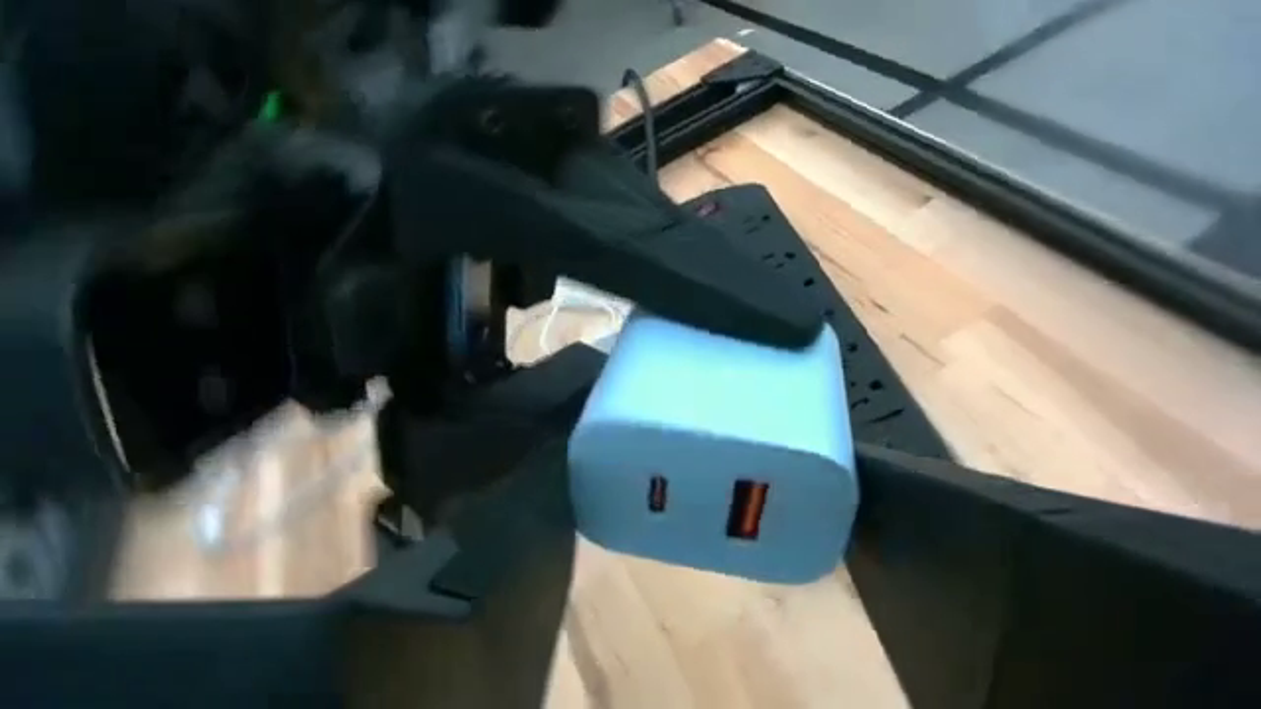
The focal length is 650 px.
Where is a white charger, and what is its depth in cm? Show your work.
Location: (712, 442)
Endpoints: (571, 437), (854, 457)
Size in pixels = sqrt((854 - 571)^2 + (457 - 437)^2) = 284 px
Physical size: about 4.0 cm
Depth = focal length * physical size / size in pixels = 650 * 4.0 / 284 = 9.2 cm
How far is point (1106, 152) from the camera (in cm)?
152.8
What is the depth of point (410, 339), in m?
0.147
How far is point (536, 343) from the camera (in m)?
0.491
